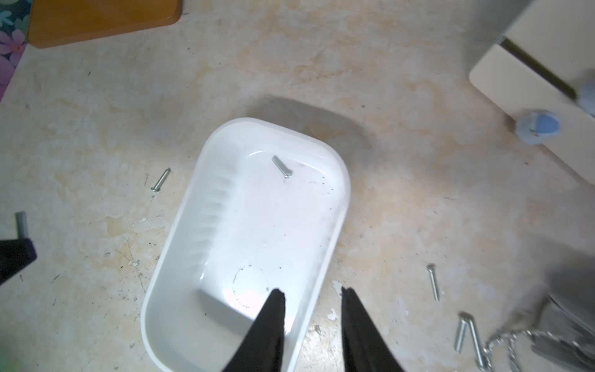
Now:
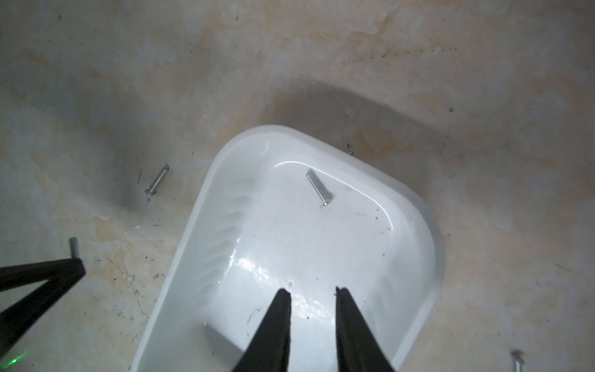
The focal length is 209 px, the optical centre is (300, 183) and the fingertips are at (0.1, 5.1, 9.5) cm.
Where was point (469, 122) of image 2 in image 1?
[375, 112]
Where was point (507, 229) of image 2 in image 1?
[409, 178]
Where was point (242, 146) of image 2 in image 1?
[224, 134]
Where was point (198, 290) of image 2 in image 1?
[191, 260]
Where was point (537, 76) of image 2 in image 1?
[411, 80]
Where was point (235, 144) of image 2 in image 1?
[218, 132]
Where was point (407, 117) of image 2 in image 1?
[336, 113]
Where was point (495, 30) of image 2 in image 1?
[382, 56]
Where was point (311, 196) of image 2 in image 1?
[277, 174]
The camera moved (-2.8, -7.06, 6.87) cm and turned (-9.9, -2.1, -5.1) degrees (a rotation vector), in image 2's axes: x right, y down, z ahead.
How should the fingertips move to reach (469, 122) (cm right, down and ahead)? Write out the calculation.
Match in image 1: (375, 112)
Lens distortion: small
Without the rotation = (375, 112) rotated by (9.9, 2.1, 5.1) degrees = (398, 76)
Parallax in x = 398 - 469 = -71 px
Pixels from centre = 398 - 300 = 98 px
Depth = (focal length * move right - pixels from centre * move ahead) / parallax = (209 * (-2.8) - 98 * 6.87) / (-71) = (-585.2 - 673.26) / (-71) = -1258.46 / (-71) = 17.7 cm
Right of the camera: about 14.3 cm
Down from the camera: about -4.9 cm
Offset = (right, down, depth) - fingertips = (14.3, -4.9, 17.7) - (0.1, 5.1, 9.5) = (14.2, -10.0, 8.2) cm
Between the fingers? no
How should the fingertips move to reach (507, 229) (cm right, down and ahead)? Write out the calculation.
Match in image 1: (409, 178)
Lens distortion: small
Without the rotation = (409, 178) rotated by (9.9, 2.1, 5.1) degrees = (422, 151)
Parallax in x = 422 - 507 = -85 px
Pixels from centre = 422 - 300 = 122 px
Depth = (focal length * move right - pixels from centre * move ahead) / parallax = (209 * (-2.8) - 122 * 6.87) / (-85) = (-585.2 - 838.14) / (-85) = -1423.34 / (-85) = 16.7 cm
Right of the camera: about 16.6 cm
Down from the camera: about 3.4 cm
Offset = (right, down, depth) - fingertips = (16.6, 3.4, 16.7) - (0.1, 5.1, 9.5) = (16.5, -1.7, 7.2) cm
Between the fingers? no
